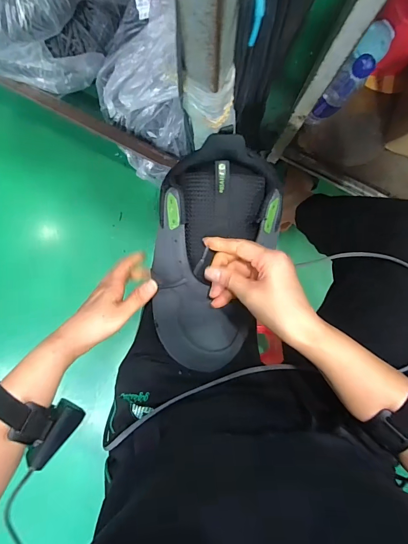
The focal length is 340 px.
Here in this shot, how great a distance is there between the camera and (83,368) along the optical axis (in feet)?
3.093

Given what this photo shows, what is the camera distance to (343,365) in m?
0.306

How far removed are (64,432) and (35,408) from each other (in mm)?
62

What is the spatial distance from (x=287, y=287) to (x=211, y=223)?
118mm

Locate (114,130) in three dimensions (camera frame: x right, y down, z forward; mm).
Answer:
(-217, -340, 816)

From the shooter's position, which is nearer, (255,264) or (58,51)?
(255,264)

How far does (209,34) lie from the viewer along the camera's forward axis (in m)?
0.217

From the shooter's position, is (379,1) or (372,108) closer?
(379,1)

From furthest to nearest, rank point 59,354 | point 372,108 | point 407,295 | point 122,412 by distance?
point 372,108 → point 122,412 → point 407,295 → point 59,354

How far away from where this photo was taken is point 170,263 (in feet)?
1.318

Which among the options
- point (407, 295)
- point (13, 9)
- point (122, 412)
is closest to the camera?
point (407, 295)

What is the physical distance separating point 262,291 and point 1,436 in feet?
0.917

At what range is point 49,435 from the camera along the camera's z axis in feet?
1.191

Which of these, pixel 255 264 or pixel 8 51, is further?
pixel 8 51

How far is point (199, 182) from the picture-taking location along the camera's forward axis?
15.11 inches

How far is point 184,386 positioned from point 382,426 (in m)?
0.214

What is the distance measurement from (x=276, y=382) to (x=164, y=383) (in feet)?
0.452

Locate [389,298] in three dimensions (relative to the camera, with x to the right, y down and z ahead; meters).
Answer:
(0.232, 0.033, 0.424)

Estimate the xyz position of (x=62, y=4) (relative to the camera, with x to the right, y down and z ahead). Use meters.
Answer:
(-0.278, -0.527, 0.668)

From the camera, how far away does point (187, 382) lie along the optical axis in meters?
0.413

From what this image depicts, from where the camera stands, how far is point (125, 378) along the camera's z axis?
47.2 cm

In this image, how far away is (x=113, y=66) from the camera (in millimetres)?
736

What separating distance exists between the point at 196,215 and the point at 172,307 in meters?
0.119
